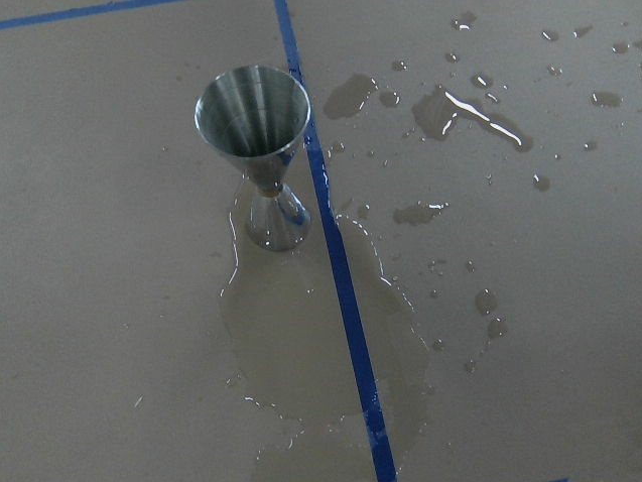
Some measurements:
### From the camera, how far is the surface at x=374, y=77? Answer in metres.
About 0.346m.

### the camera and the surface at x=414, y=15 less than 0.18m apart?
No.

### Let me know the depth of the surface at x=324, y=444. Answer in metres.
Around 0.253m.

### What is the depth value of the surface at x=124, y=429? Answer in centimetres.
Estimated at 25.8cm.

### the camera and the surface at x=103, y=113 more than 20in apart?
No.

